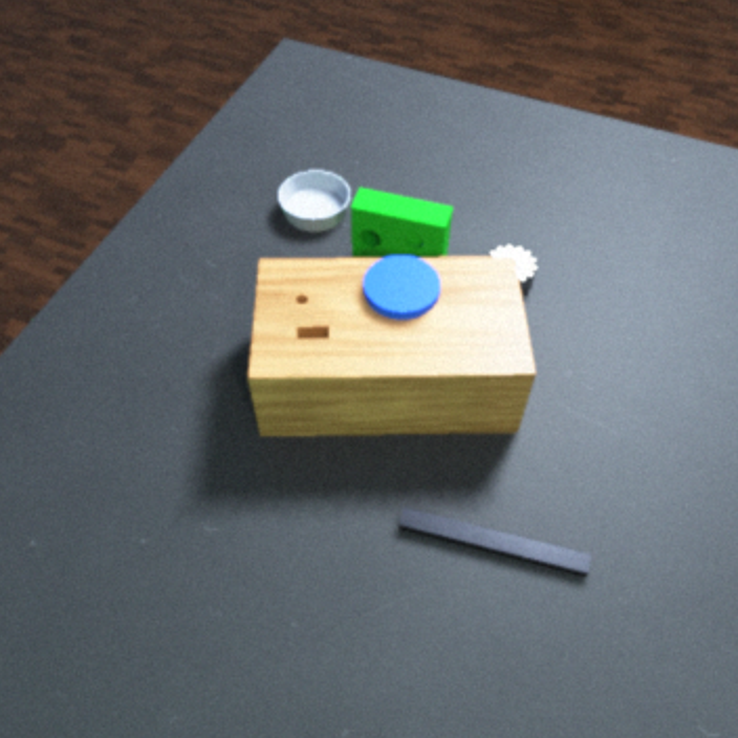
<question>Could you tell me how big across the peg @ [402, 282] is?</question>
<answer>About 4.5 centimeters</answer>
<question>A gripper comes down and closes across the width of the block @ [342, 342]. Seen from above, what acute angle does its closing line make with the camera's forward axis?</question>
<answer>About 1 degree</answer>
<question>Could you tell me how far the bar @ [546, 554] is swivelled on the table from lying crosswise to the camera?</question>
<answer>About 16 degrees</answer>
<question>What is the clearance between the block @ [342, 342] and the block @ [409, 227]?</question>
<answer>About 3.1 centimeters</answer>
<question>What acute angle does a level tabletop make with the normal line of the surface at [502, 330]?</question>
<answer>About 90 degrees</answer>
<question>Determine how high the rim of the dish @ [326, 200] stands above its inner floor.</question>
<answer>About 1.4 centimeters</answer>
